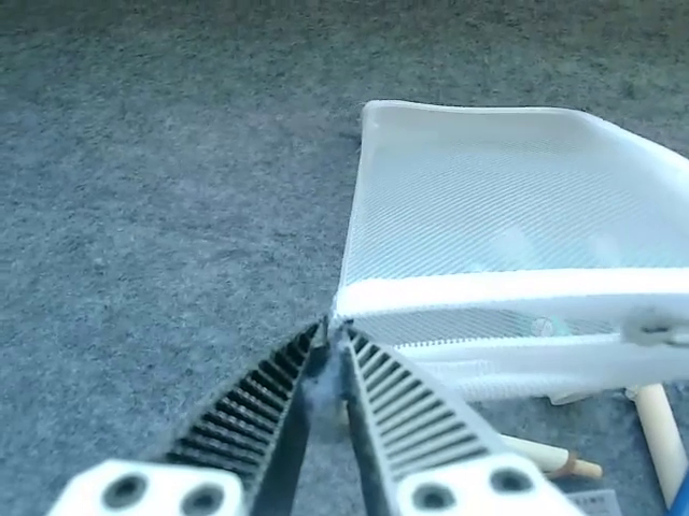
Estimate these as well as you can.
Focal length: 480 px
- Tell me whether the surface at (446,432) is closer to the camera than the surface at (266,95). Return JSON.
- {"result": true}
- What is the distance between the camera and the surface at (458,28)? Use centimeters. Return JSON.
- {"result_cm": 36.3}
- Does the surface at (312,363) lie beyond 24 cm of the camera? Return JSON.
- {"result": false}
